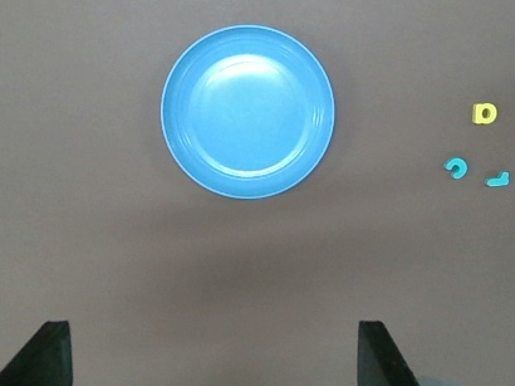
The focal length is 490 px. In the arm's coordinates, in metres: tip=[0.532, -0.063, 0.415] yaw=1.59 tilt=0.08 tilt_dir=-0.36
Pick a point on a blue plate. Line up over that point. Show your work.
Blue plate: pixel (246, 98)
Spot straight below the gripper: (247, 144)
Gap right in the picture ≈ 0.000 m
Gap up in the picture ≈ 0.053 m
Picture right, in the arm's axes = (cos(yaw), sin(yaw)) = (cos(1.59), sin(1.59)) = (-0.019, 1.000)
Picture up, in the arm's axes = (-sin(yaw), cos(yaw)) = (-1.000, -0.019)
Move = gap right × picture right + gap up × picture up = 0.000 × (-0.019, 1.000) + 0.053 × (-1.000, -0.019) = (-0.053, -0.001) m
New position = tip + move = (0.532, -0.063) + (-0.053, -0.001) = (0.479, -0.064) m
Length of the move = √((-0.053)² + (-0.001)²) = 0.053 m
Lined up before the move (within 0.02 m)? 0.053 ≥ 0.02, so no
